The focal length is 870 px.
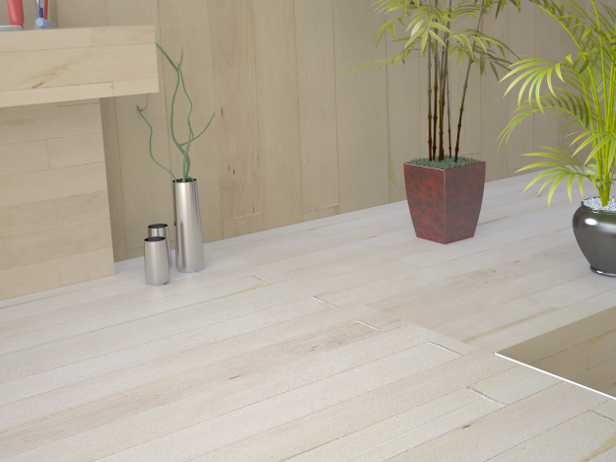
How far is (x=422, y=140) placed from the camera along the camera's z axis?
3660mm

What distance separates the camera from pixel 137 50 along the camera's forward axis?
2.26m

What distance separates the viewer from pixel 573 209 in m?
3.38

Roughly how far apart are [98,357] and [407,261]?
108 centimetres

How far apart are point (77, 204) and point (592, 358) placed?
5.07ft

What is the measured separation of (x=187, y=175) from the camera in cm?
273

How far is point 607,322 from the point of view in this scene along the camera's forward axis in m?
2.31

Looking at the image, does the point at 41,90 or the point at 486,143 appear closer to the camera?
the point at 41,90

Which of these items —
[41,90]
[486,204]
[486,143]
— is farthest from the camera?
[486,143]

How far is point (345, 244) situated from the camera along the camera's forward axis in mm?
3011

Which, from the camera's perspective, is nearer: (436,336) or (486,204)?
(436,336)

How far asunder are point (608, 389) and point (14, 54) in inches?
69.1

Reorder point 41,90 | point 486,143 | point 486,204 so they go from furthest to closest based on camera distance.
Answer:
point 486,143, point 486,204, point 41,90

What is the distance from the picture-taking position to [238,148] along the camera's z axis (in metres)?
3.12

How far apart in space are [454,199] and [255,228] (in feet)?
2.49

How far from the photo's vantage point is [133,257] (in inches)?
116

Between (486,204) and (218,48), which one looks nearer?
(218,48)

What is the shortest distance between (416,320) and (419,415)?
0.54 metres

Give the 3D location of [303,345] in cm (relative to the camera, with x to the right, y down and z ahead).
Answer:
(-1, 28, 214)

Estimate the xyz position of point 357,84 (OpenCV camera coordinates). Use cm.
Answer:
(19, -58, 340)

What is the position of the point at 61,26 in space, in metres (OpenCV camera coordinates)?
(-0.76, -0.63, 2.66)

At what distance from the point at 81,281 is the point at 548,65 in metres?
2.46

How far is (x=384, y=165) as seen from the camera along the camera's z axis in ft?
11.7
